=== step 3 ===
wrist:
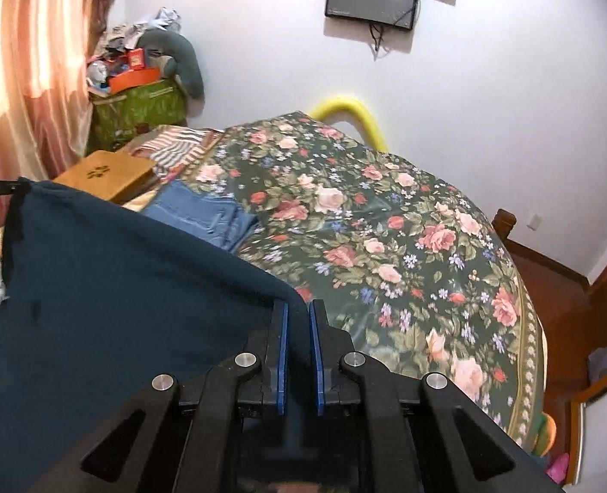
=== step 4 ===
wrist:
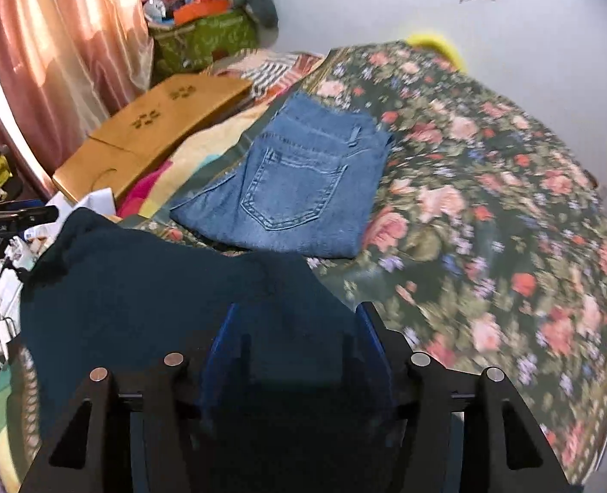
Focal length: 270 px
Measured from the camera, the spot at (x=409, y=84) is 0.405 metres away.
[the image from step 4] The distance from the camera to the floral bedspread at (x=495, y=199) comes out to 0.236 metres.
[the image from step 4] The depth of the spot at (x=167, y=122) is 0.487 metres.
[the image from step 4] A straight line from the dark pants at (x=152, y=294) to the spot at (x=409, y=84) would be 0.519 metres long.
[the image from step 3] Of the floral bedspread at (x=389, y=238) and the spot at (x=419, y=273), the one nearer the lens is the spot at (x=419, y=273).
